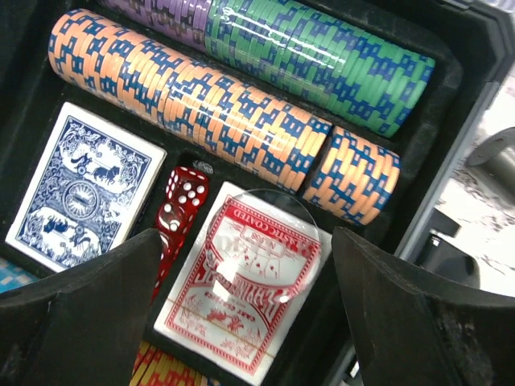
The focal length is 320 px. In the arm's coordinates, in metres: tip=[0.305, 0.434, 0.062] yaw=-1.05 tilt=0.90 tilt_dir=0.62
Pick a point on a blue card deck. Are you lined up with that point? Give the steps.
Blue card deck: pixel (97, 170)
Where the gripper would land if lowered straight down: (250, 234)
Error right in the image ≈ -0.085 m
Error up in the image ≈ 0.034 m
Image right, in the arm's axes = (cos(yaw), sin(yaw)) = (cos(-1.05), sin(-1.05)) = (0.498, -0.867)
Image up, in the arm's axes = (-sin(yaw), cos(yaw)) = (0.867, 0.498)
Move = error right × image right + error up × image up = -0.085 × (0.498, -0.867) + 0.034 × (0.867, 0.498) = (-0.013, 0.091) m
Goal = tip + move = (0.305, 0.434) + (-0.013, 0.091) = (0.292, 0.525) m
Distance to move = √((-0.013)² + 0.091²) = 0.092 m
Lined up (within 0.02 m)? 0.092 ≥ 0.02, so no
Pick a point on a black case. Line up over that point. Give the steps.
Black case: pixel (467, 35)
Where the gripper would land if lowered straight down: (250, 234)
Error right in the image ≈ 0.096 m
Error up in the image ≈ 0.085 m
Image right, in the arm's axes = (cos(yaw), sin(yaw)) = (cos(-1.05), sin(-1.05)) = (0.498, -0.867)
Image up, in the arm's axes = (-sin(yaw), cos(yaw)) = (0.867, 0.498)
Move = error right × image right + error up × image up = 0.096 × (0.498, -0.867) + 0.085 × (0.867, 0.498) = (0.122, -0.041) m
Goal = tip + move = (0.305, 0.434) + (0.122, -0.041) = (0.427, 0.393) m
Distance to move = √(0.122² + (-0.041)²) = 0.129 m
Lined up before the move (within 0.02 m)? 0.129 ≥ 0.02, so no
